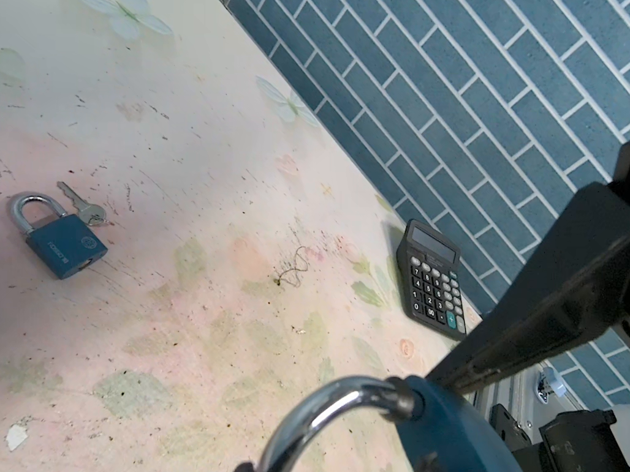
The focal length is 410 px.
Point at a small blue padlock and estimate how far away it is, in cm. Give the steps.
Pixel: (62, 242)
Endpoints: (20, 194), (86, 266)
Size in the image = √((86 - 20)² + (266 - 194)²) = 98 px
Physical size ≈ 7.1 cm
Distance from the camera = focal length · physical size / size in the image = 410 · 7.1 / 98 = 29.7 cm
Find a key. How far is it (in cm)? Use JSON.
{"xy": [91, 213], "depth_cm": 32.8}
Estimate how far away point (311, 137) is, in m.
0.624
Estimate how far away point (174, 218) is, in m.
0.379
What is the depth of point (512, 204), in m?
0.666
